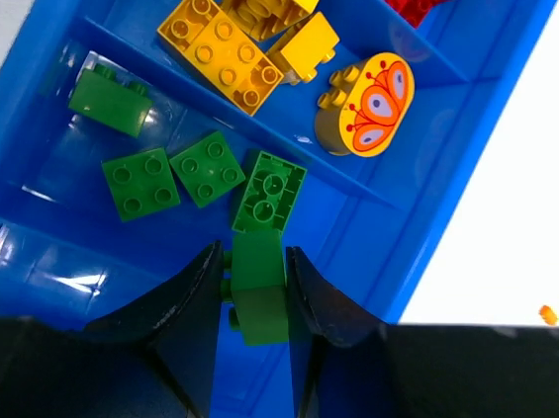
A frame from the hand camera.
**If the green brick near 257,292 and the yellow bricks were towed in a line straight toward the camera, would the yellow bricks be in front? Return JSON.**
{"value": "no"}

**If you slide a card upward over the picture from the bottom, which of the yellow bricks or the green brick near 257,292 disappears later? Return JSON.**
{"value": "the yellow bricks"}

